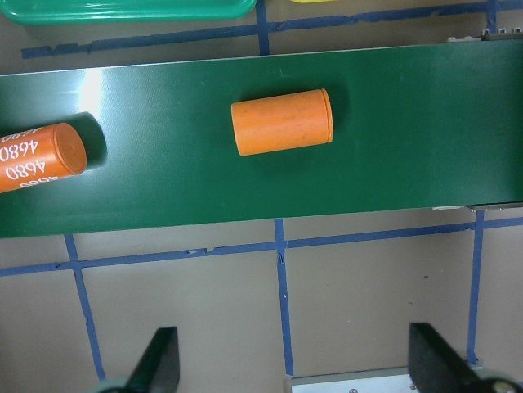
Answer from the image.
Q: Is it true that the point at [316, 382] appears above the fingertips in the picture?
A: No.
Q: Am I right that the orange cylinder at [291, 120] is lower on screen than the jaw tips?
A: No.
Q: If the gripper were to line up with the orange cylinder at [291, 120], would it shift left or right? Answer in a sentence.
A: The orange cylinder at [291, 120] is positioned to the gripper's right.
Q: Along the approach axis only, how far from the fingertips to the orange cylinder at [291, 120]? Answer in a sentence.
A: In the gripper's forward direction, the gap from the tips to the orange cylinder at [291, 120] measures 168 mm.
